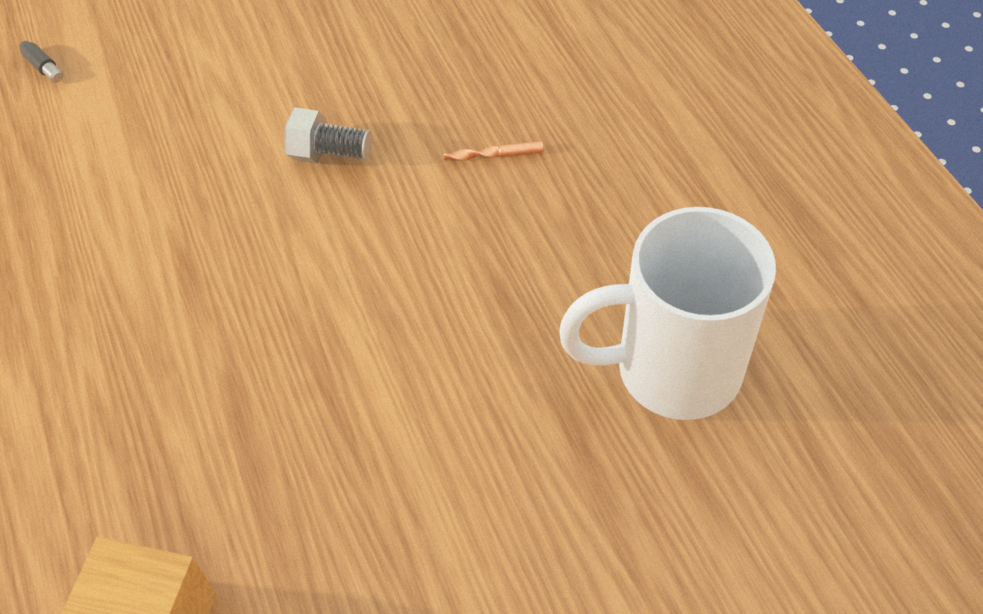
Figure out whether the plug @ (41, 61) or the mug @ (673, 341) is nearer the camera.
mug
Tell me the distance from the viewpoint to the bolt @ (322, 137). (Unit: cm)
71.2
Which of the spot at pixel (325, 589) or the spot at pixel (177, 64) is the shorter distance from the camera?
spot at pixel (325, 589)
